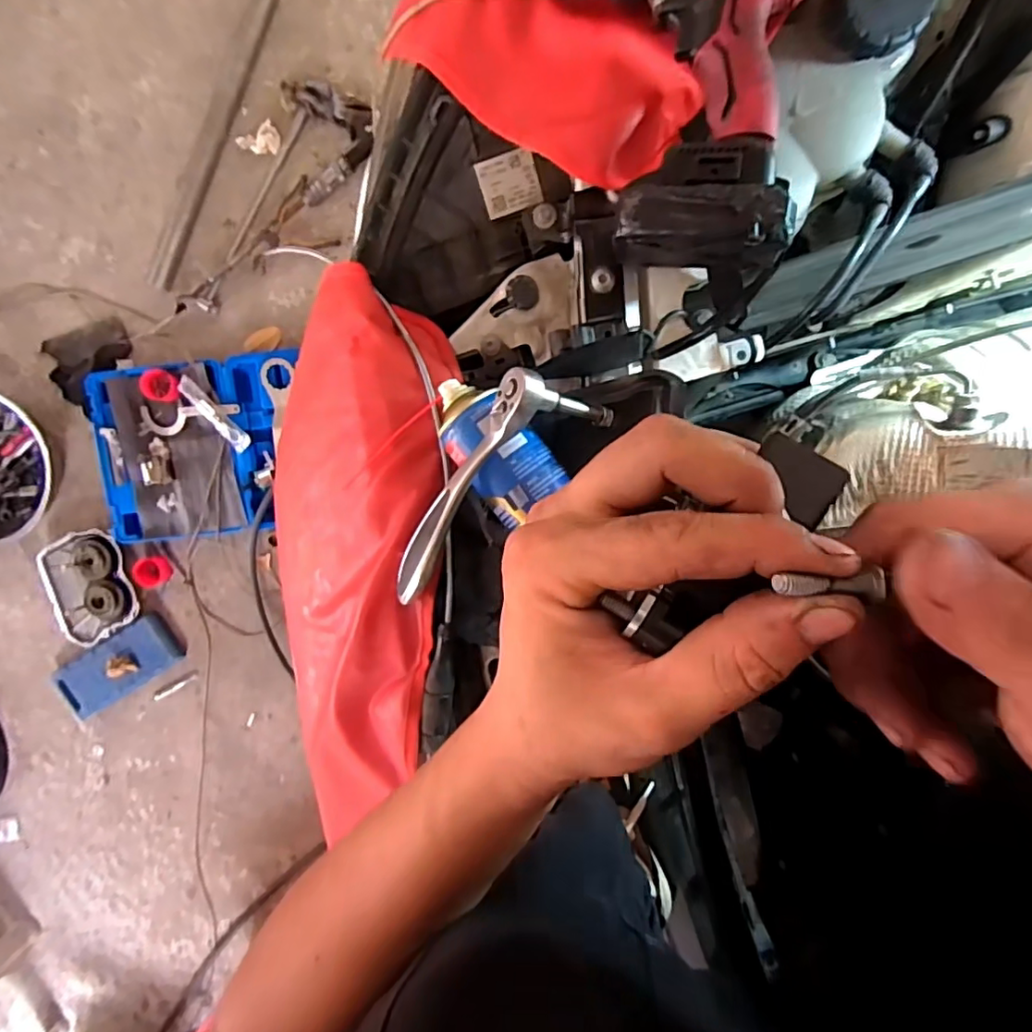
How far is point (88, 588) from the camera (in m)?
1.32
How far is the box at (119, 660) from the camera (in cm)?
136.3
